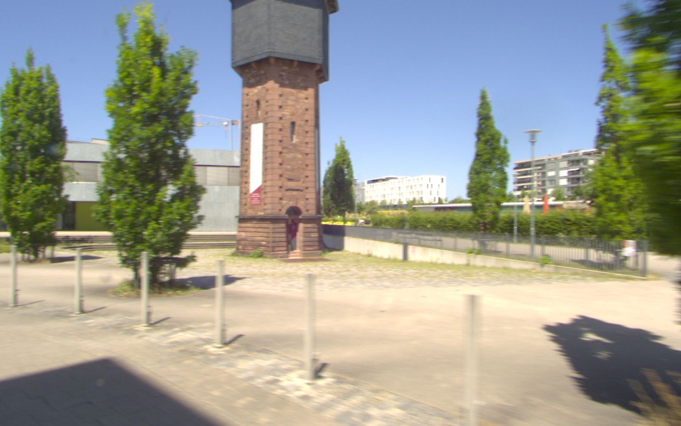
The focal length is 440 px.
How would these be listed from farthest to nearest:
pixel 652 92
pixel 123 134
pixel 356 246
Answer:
pixel 356 246, pixel 123 134, pixel 652 92

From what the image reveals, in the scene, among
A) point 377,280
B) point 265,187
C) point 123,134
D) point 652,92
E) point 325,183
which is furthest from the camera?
point 325,183

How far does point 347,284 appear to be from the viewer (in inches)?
400

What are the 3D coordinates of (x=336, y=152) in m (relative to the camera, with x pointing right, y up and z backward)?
(-0.43, 5.27, -39.40)

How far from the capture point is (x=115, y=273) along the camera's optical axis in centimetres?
1131

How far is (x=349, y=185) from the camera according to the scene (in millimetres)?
38821

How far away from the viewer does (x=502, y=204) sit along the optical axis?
1921 centimetres

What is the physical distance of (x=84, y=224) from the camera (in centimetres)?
4663

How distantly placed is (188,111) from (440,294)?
6198mm

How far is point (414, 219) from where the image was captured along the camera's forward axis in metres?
52.6

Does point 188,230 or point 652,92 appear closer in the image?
point 652,92

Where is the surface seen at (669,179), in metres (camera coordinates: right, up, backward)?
(2.07, 0.20, -2.82)

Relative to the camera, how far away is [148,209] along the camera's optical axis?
26.4ft

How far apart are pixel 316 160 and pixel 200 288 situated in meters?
21.1

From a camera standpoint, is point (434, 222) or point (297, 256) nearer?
point (297, 256)

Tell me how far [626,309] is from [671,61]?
641 centimetres

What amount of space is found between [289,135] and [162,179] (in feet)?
65.0

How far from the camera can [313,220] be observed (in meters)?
28.4

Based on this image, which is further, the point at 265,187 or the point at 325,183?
the point at 325,183

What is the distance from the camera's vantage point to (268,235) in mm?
27222

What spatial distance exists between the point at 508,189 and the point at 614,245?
6882 mm

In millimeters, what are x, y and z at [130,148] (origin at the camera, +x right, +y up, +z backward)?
(-4064, 1190, -8272)

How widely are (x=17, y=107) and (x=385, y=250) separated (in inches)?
768
